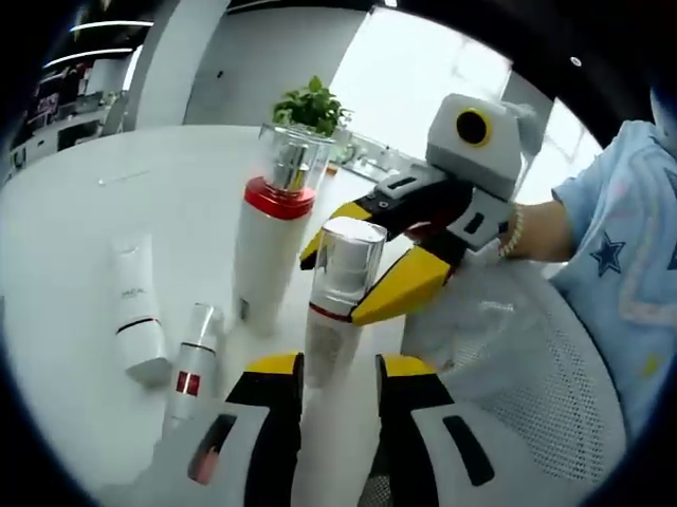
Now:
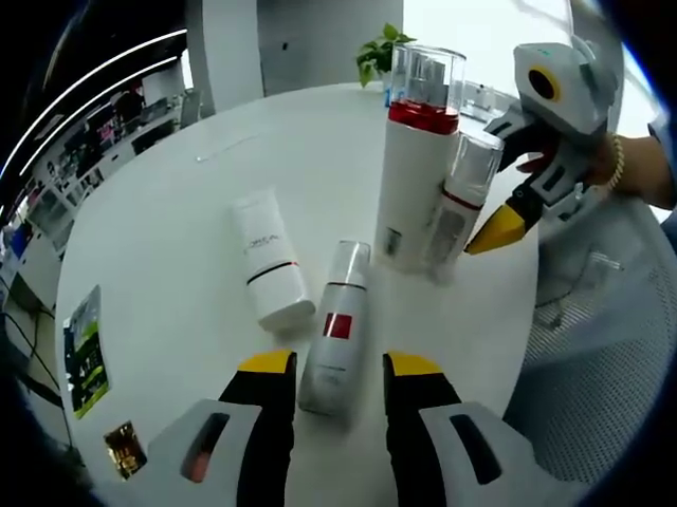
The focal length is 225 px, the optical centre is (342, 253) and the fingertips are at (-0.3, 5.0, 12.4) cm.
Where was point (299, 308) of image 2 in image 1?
[157, 364]
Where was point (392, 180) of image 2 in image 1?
[244, 256]
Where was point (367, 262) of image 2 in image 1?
[221, 326]
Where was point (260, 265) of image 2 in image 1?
[128, 317]
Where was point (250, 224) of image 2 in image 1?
[124, 272]
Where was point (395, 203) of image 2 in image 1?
[245, 276]
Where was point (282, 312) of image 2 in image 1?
[143, 365]
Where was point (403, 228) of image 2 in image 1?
[251, 299]
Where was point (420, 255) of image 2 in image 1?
[271, 323]
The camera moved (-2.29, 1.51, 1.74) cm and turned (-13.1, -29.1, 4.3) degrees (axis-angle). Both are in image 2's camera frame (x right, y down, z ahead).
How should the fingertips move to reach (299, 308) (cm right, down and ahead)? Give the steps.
Same point in image 1: (157, 364)
Lens distortion: too large to triangulate
Depth by eye ≈ 13.7 cm
Right of the camera ≈ -2.7 cm
Down from the camera ≈ 3.5 cm
From the fingertips = (right, down, depth) - fingertips = (-2.7, 3.5, 13.7) - (-0.3, 5.0, 12.4) = (-2.4, -1.5, 1.3) cm
Between the fingers? maybe
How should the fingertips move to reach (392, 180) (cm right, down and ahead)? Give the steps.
Same point in image 1: (244, 256)
Lens distortion: too large to triangulate
Depth by eye ≈ 13.2 cm
Right of the camera ≈ 3.1 cm
Down from the camera ≈ -4.6 cm
From the fingertips = (right, down, depth) - fingertips = (3.1, -4.6, 13.2) - (-0.3, 5.0, 12.4) = (3.4, -9.6, 0.8) cm
Between the fingers? no
